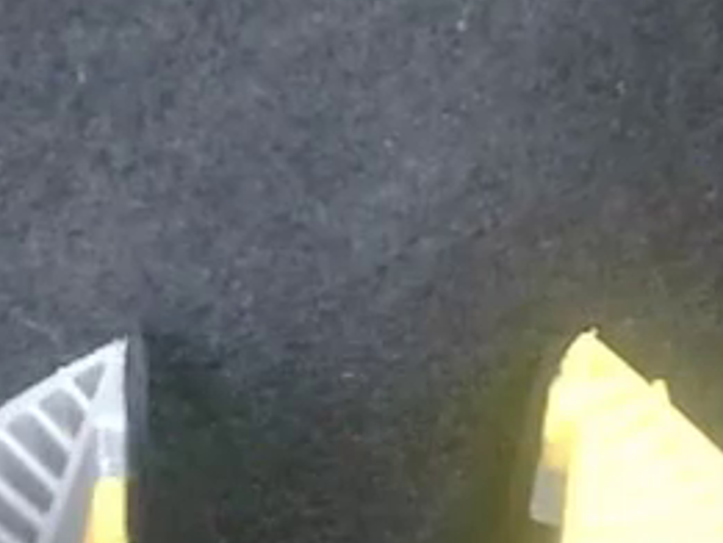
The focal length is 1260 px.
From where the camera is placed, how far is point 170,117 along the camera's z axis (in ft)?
0.396

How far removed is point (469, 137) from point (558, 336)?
0.075 feet

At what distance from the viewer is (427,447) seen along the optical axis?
133mm

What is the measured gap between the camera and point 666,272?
13.2cm

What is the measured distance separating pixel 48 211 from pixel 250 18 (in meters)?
0.027

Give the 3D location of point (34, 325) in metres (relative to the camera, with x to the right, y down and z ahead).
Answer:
(-0.032, 0.005, 0.124)

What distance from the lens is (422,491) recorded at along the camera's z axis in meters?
0.134

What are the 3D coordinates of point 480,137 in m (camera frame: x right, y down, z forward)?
(0.012, -0.013, 0.126)

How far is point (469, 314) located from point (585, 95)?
0.025 m

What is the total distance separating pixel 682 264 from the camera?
0.433ft

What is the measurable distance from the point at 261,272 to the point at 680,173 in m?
0.043

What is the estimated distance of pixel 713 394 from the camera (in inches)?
5.33

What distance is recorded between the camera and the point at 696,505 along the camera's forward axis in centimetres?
10.4

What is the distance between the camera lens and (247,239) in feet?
0.409

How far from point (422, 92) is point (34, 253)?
0.136 ft

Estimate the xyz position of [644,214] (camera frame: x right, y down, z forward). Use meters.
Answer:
(0.028, -0.006, 0.130)

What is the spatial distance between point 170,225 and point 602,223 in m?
0.044

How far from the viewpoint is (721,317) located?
13.4 centimetres

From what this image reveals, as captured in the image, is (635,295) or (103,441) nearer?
(103,441)
